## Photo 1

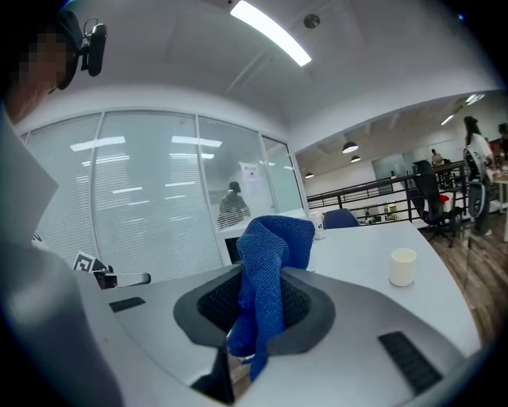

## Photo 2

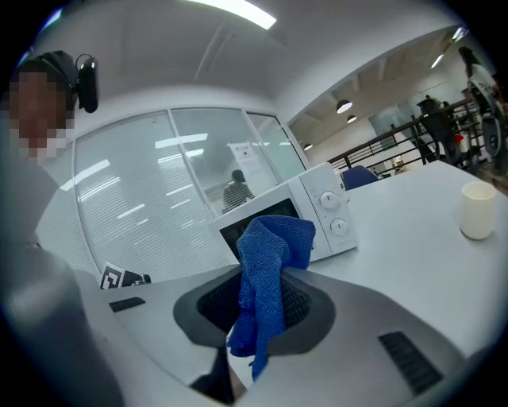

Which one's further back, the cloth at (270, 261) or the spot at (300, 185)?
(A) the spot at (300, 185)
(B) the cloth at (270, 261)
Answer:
(A)
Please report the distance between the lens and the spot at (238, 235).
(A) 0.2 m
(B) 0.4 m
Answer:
(B)
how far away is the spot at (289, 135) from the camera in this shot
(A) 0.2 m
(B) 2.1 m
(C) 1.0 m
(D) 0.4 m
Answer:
(B)
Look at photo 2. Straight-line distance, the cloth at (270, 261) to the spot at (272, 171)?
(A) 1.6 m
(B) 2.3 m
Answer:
(A)
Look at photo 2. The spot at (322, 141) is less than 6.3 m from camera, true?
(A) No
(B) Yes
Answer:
(B)
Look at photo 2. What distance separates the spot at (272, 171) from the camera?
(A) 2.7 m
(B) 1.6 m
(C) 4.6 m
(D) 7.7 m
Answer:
(B)
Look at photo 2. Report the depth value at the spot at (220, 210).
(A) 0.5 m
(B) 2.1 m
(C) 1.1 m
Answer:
(C)
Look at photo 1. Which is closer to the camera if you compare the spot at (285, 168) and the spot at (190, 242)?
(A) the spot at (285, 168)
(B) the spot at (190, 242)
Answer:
(B)
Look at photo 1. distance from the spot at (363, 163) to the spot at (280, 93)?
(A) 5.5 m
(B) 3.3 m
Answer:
(B)
